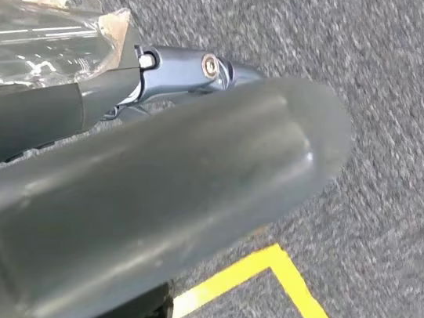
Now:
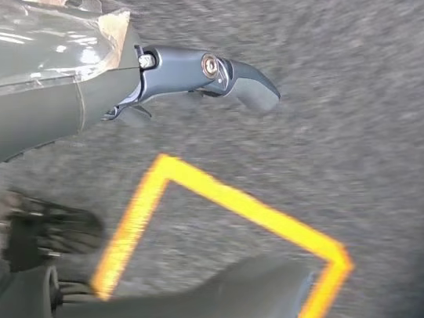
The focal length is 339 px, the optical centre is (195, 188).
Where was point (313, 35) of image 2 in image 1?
out of view
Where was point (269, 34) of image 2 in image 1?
out of view
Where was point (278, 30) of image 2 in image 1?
out of view
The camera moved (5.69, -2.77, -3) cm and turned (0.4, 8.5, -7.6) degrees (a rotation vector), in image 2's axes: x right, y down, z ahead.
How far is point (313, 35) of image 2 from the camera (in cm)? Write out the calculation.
Match in image 1: out of view, so can't triangulate
Depth ≈ 50.5 cm
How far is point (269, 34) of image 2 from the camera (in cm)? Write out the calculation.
Match in image 1: out of view, so can't triangulate
Depth ≈ 50.7 cm
